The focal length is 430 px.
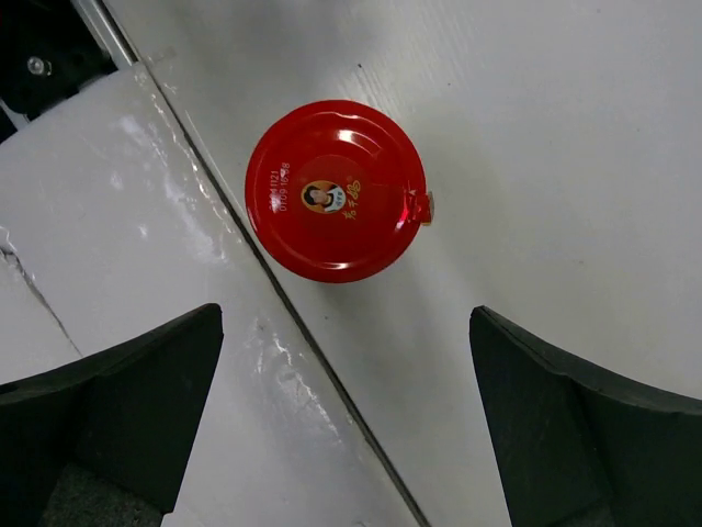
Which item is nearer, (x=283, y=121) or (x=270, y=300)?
(x=283, y=121)

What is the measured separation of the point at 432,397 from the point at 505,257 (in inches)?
4.55

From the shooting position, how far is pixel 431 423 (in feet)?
1.057

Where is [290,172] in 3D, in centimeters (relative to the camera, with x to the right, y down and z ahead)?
(-2.5, -3.1, 15.1)

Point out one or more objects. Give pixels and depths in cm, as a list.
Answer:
- taped white strip (166, 276): 29.4 cm

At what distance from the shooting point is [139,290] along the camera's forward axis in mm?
296

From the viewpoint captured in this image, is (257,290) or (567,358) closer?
(567,358)

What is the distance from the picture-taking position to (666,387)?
1.043ft

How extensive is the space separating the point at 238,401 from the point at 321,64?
0.239 meters

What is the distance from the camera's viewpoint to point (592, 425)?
70 mm

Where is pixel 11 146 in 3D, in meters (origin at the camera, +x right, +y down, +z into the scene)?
(-0.224, -0.073, 0.273)

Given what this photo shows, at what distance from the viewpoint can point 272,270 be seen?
29.7 cm

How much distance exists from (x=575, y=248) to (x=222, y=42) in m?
0.268

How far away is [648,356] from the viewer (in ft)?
1.025

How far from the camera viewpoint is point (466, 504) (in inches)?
13.30

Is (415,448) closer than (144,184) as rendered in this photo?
No

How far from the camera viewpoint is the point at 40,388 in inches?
3.01

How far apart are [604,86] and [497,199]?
0.097 metres
